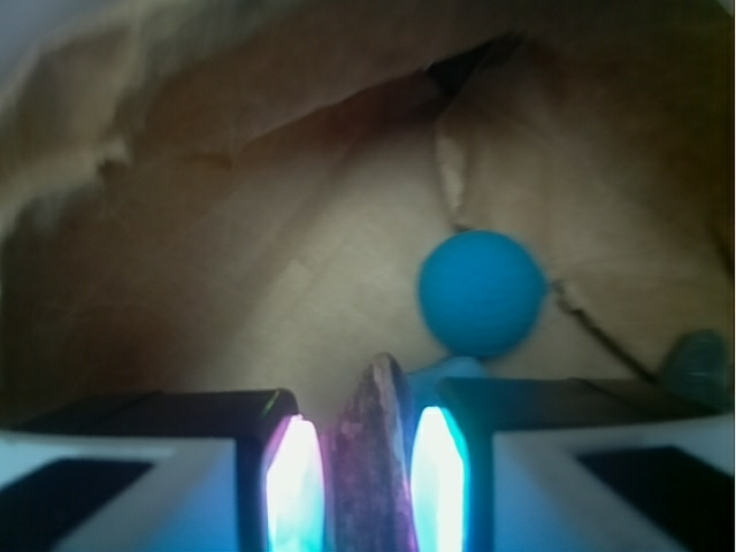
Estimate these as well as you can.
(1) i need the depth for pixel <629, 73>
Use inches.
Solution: Somewhere near 4.5 inches.
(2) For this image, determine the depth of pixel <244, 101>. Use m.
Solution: Depth: 0.090 metres.
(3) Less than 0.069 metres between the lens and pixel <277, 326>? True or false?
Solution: False.
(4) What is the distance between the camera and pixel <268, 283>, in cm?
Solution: About 14.2 centimetres.
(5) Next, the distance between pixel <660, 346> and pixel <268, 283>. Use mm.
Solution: Around 141 millimetres.
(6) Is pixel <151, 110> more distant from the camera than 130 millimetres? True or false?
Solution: False.
